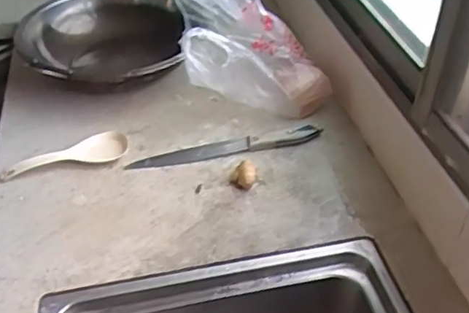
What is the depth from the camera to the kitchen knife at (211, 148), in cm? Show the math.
Edge pixels: (124, 168), (322, 131)
True size across the view ≈ 32.0 cm
Size in pixels = √((322 - 124)² + (168 - 131)²) = 201 px
Focal length ≈ 560 px
Distance from the camera = focal length × true size / size in pixels = 560 × 32.0 / 201 = 89.2 cm
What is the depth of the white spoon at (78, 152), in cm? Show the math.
Edge pixels: (0, 174), (128, 142)
True size across the view ≈ 20.3 cm
Size in pixels = √((128 - 0)² + (174 - 142)²) = 132 px
Distance from the camera = focal length × true size / size in pixels = 560 × 20.3 / 132 = 86.1 cm
